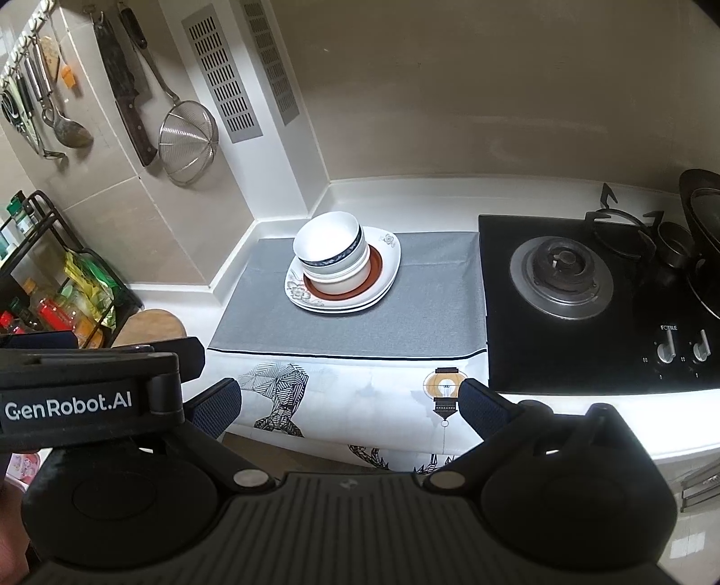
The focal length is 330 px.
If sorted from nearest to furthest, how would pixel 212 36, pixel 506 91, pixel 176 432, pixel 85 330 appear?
pixel 176 432, pixel 212 36, pixel 506 91, pixel 85 330

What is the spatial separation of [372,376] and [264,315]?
0.822 ft

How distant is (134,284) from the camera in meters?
0.723

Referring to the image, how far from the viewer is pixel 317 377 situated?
0.495 m

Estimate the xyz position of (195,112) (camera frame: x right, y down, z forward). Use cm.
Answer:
(-27.6, -34.1, 48.1)

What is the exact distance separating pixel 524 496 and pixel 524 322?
1.577 feet

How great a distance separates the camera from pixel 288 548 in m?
0.040

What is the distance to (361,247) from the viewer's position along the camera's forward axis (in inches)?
21.23

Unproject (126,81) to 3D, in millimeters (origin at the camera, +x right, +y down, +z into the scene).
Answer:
(-351, -349, 348)

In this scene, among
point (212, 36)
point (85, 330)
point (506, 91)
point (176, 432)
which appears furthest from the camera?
point (85, 330)

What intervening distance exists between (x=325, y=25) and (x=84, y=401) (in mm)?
715

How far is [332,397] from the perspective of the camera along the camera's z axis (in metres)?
0.466

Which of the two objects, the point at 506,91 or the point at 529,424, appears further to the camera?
the point at 506,91

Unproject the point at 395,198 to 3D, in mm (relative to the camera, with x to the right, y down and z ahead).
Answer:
(107, -250, 763)

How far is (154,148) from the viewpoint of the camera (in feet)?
1.412

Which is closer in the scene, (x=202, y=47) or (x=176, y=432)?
(x=176, y=432)

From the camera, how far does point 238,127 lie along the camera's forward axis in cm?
57.0

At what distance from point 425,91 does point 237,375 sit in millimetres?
638

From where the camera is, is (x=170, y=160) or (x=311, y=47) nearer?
(x=170, y=160)

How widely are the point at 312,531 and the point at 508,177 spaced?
0.766 m

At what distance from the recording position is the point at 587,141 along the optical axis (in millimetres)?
516

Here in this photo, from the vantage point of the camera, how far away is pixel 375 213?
2.439 feet

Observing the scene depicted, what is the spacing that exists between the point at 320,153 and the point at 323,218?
0.264 metres
